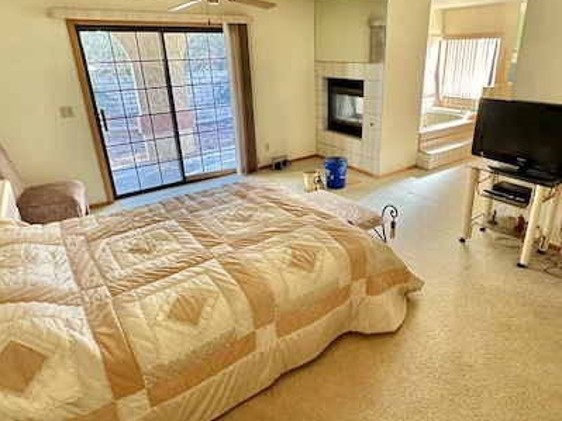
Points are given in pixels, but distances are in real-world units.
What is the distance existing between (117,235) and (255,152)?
9.65ft

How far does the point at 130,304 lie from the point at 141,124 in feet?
10.4

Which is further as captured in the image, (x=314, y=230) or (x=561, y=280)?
(x=561, y=280)

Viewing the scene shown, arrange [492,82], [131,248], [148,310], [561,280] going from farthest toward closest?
1. [492,82]
2. [561,280]
3. [131,248]
4. [148,310]

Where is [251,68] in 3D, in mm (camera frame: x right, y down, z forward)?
(-355, -1861, 4383)

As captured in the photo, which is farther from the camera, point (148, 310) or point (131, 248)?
point (131, 248)

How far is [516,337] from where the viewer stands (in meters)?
1.97

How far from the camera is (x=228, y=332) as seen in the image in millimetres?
1573

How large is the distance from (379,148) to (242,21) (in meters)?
2.28

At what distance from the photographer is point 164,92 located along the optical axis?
4.17m

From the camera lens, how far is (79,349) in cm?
135

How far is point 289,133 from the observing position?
5.06m

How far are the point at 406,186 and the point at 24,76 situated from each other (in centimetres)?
412

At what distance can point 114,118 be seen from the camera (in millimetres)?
4014

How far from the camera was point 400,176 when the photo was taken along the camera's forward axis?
4.48 metres

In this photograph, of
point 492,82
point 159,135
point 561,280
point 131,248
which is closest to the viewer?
point 131,248

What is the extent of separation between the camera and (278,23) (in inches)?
172

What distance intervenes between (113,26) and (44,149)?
143cm

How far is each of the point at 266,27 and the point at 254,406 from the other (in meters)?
4.19

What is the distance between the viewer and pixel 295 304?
1.72 meters

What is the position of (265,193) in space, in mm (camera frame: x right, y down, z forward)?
(-92, -134, 2481)

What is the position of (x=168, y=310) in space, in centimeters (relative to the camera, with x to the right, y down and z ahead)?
(-45, 40, 152)

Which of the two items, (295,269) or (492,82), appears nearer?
(295,269)
